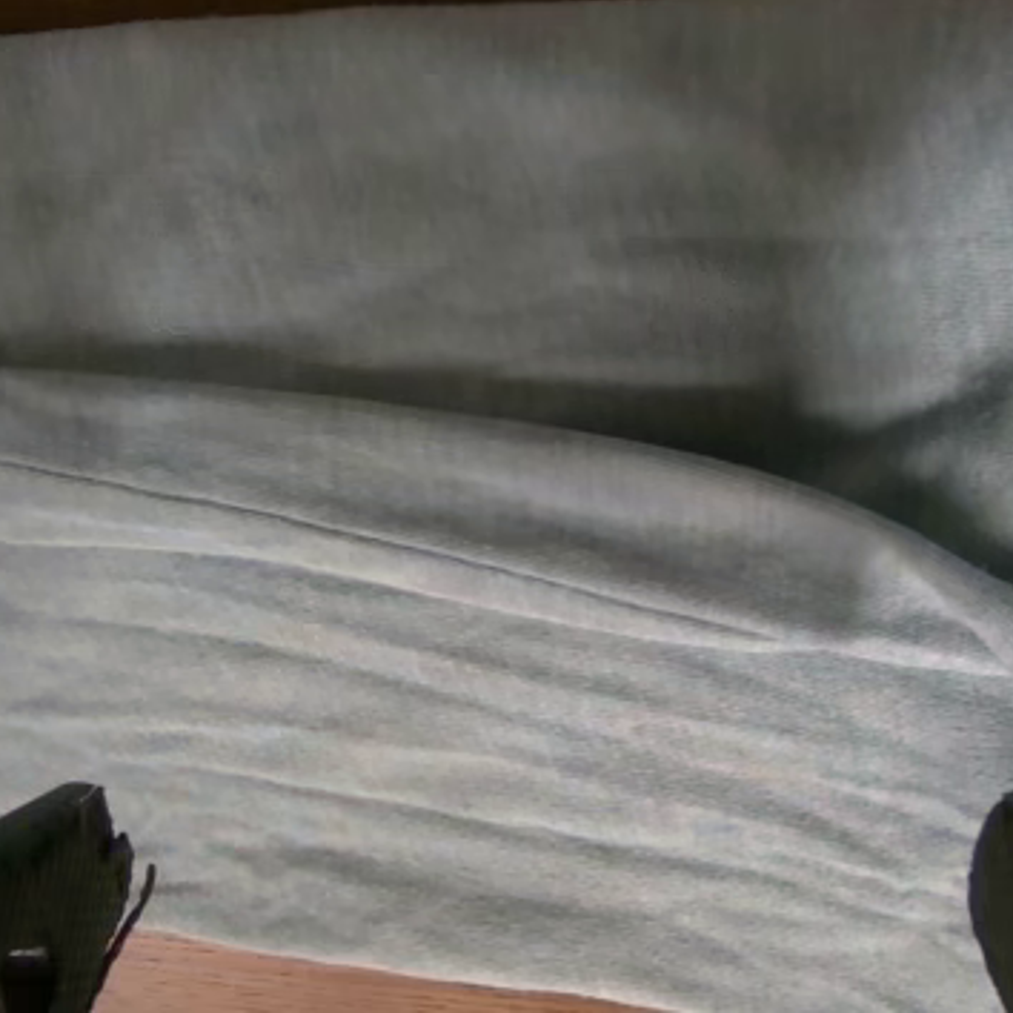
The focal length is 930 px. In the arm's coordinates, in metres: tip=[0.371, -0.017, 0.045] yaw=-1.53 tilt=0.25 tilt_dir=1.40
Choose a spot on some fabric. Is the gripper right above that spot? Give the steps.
Fabric: pixel (570, 450)
Going straight down, the gripper lands at: (635, 595)
Error right in the picture ~ -0.010 m
Error up in the picture ~ 0.022 m
Picture right, in the arm's axes = (cos(yaw), sin(yaw)) = (cos(-1.53), sin(-1.53)) = (0.041, -0.999)
Picture up, in the arm's axes = (-sin(yaw), cos(yaw)) = (0.999, 0.041)
Move = error right * picture right + error up * picture up = -0.010 * (0.041, -0.999) + 0.022 * (0.999, 0.041) = (0.022, 0.011) m
Target = tip + move = (0.371, -0.017) + (0.022, 0.011) = (0.393, -0.006) m
Distance to move = sqrt(0.022**2 + 0.011**2) = 0.025 m
Lined up (within 0.02 m)? 0.025 >= 0.02, so no
